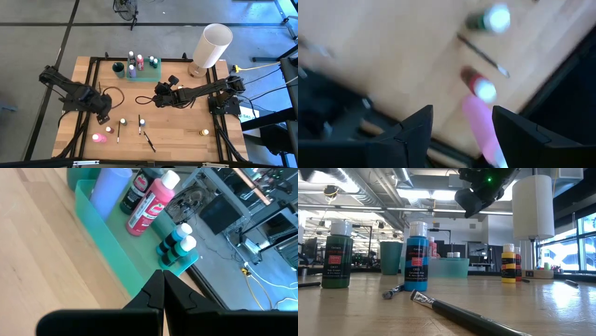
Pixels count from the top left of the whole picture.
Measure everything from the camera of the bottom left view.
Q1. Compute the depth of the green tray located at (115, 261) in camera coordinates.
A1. 11.4in

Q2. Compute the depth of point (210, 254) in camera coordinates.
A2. 87.7in

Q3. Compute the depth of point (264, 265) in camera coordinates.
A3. 123.4in

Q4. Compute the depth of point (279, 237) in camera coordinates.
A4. 116.4in

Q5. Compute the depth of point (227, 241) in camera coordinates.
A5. 109.3in

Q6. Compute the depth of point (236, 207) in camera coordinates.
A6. 97.6in

